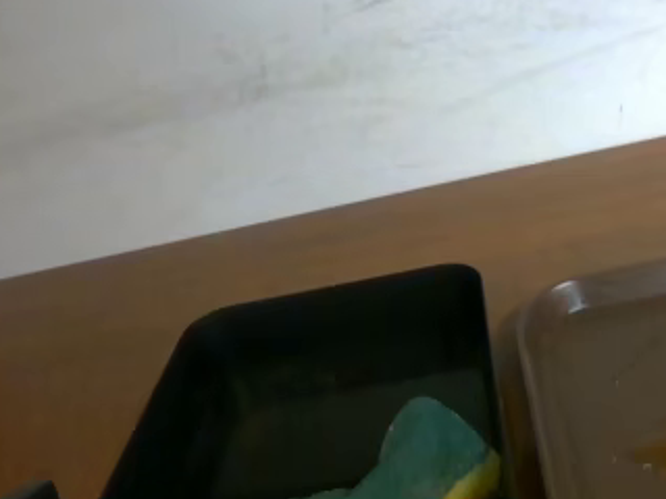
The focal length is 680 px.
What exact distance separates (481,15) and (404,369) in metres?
0.312

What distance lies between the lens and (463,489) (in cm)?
28.0

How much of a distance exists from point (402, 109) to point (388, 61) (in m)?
0.042

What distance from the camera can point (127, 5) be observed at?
22.65 inches

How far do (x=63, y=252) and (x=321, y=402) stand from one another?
16.25 inches

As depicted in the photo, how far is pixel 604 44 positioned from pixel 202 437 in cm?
43.3

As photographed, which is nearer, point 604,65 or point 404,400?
point 404,400

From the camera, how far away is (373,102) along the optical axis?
23.12 inches

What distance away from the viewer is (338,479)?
1.079ft

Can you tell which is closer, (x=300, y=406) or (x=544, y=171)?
(x=300, y=406)

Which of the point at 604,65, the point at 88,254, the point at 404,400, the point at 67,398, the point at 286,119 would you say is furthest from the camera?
the point at 88,254

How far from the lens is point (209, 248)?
24.93 inches

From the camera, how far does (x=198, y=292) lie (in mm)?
562

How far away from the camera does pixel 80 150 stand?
642mm

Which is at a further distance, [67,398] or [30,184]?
[30,184]

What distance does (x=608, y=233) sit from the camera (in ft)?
1.494

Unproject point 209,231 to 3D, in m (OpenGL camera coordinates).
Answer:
(-0.117, 0.016, -0.667)

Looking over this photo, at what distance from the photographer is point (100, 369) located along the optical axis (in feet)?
1.643

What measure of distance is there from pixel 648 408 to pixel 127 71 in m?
0.493

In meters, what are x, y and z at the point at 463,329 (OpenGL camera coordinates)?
(0.080, -0.049, -0.405)

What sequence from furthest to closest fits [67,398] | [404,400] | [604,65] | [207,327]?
[604,65]
[67,398]
[207,327]
[404,400]

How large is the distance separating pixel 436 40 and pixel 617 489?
1.296 ft

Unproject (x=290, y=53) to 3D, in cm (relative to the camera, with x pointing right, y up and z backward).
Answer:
(-3.4, 16.4, -57.7)
